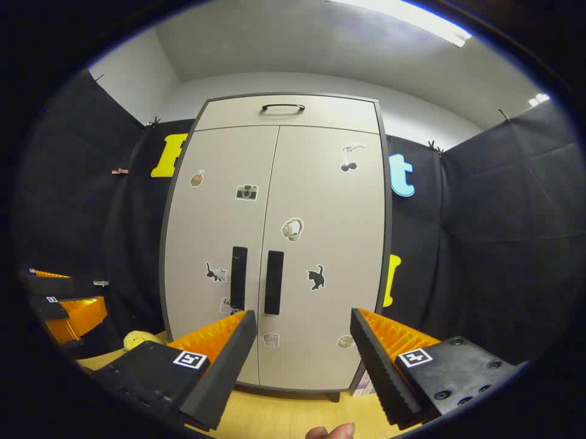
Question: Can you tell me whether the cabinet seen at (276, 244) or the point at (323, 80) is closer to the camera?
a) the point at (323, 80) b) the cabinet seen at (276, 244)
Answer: b)

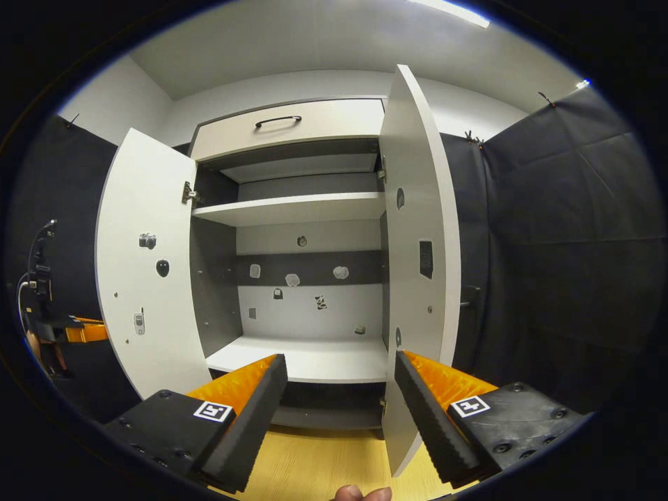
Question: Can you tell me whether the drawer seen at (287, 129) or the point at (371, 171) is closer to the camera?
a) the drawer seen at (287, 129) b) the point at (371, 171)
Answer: a)

